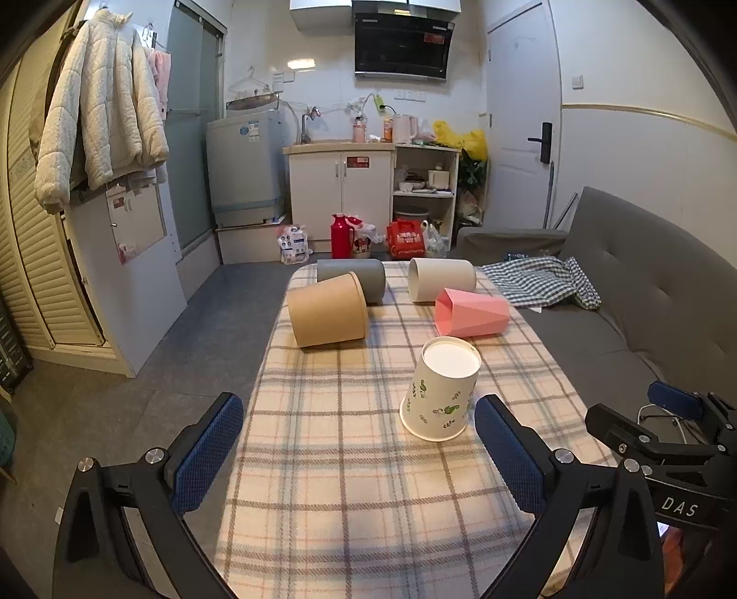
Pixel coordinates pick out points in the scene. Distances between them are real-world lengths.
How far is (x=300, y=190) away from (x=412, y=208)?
2.804 feet

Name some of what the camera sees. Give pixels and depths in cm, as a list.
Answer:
- brown paper cup [327, 310]: 32.6 cm
- pink faceted cup [472, 314]: 34.8 cm
- plaid tablecloth [350, 460]: 23.1 cm
- white cup [442, 278]: 41.9 cm
- grey cup [370, 279]: 42.0 cm

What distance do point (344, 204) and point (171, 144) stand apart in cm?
124.0

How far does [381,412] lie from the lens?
0.280m

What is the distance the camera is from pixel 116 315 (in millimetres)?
849

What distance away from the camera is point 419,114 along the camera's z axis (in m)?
1.838

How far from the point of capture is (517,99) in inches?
48.78

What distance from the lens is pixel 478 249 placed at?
1080mm

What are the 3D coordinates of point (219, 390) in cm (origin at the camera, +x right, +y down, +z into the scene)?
(-51.3, 28.3, 94.6)

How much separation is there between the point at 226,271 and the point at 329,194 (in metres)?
0.902

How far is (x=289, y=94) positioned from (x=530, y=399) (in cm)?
246.0

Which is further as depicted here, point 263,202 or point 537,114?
point 263,202

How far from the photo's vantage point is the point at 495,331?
371mm

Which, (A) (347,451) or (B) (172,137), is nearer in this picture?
(A) (347,451)

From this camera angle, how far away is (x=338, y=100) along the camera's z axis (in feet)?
5.800

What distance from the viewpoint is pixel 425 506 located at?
19.1cm

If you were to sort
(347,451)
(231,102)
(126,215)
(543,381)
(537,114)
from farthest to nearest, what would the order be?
(231,102) > (537,114) > (126,215) > (543,381) > (347,451)

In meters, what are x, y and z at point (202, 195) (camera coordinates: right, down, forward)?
(-1.076, -0.830, 1.632)
